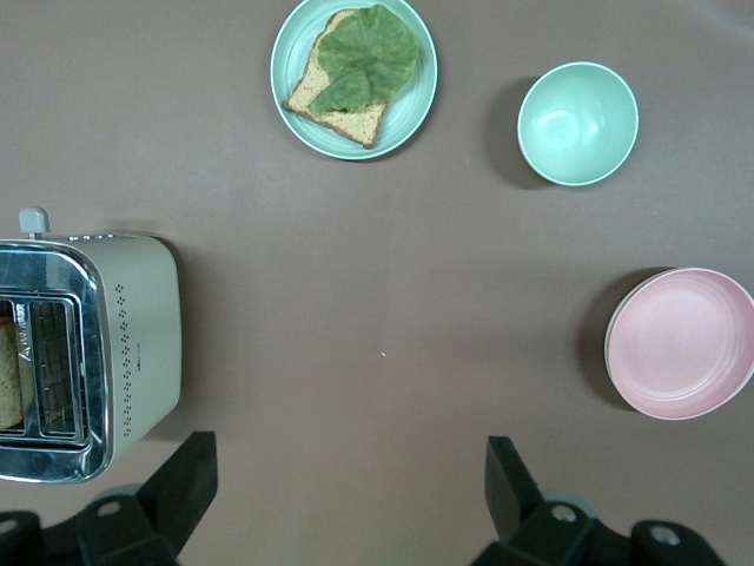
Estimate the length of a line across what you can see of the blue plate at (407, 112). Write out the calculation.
Real size ≈ 19.8 cm
Opposite edges: (271, 80), (436, 80)
Size in pixels = 436 - 271 = 165 px
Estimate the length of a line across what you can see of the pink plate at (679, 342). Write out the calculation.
Real size ≈ 19.4 cm
Opposite edges: (679, 269), (679, 419)
Size in pixels = 419 - 269 = 150 px
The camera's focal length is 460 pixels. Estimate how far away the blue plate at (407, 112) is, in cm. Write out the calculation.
Distance from the camera = focal length * real size / size in pixels = 460 * 19.8 / 165 = 55.2 cm
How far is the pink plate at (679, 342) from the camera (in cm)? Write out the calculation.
Distance from the camera = focal length * real size / size in pixels = 460 * 19.4 / 150 = 59.5 cm
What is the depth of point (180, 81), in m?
0.565
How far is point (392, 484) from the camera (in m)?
0.642
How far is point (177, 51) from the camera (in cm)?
55.9
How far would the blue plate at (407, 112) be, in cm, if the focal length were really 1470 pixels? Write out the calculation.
Distance from the camera = focal length * real size / size in pixels = 1470 * 19.8 / 165 = 176.4 cm
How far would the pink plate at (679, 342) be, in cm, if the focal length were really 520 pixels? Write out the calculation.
Distance from the camera = focal length * real size / size in pixels = 520 * 19.4 / 150 = 67.3 cm
